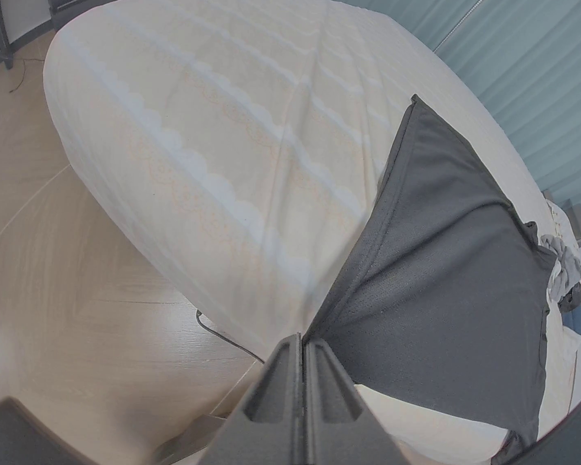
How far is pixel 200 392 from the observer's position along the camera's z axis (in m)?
0.422

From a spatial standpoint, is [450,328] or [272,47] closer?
[450,328]

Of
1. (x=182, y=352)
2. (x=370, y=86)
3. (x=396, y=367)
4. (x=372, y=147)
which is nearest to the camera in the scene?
(x=396, y=367)

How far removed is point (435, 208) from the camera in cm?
18.2

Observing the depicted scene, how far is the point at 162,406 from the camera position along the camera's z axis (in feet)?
1.236

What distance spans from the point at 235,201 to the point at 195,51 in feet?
0.626

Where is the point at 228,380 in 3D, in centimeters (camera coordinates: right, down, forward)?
(-15.9, 36.8, 45.3)

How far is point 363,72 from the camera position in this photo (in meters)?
0.272

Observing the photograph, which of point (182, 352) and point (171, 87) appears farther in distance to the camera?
point (182, 352)

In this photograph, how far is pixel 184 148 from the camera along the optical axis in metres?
0.141

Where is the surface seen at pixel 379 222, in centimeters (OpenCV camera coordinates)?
(6.7, -0.8, 15.2)

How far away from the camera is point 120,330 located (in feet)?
1.314

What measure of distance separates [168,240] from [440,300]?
0.753ft

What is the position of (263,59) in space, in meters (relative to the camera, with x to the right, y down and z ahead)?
(-0.034, -0.200, 0.202)

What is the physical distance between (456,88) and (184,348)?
1188 millimetres

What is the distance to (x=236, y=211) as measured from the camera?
0.141 meters

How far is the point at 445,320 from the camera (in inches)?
6.05

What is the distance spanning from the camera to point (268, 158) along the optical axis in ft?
0.523

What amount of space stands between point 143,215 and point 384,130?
26.6 cm

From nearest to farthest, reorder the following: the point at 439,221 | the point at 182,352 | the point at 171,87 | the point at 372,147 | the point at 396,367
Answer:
the point at 396,367, the point at 171,87, the point at 439,221, the point at 372,147, the point at 182,352

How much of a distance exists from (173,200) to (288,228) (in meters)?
0.082

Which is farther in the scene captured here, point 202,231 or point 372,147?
point 372,147

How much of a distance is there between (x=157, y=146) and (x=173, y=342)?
480 mm
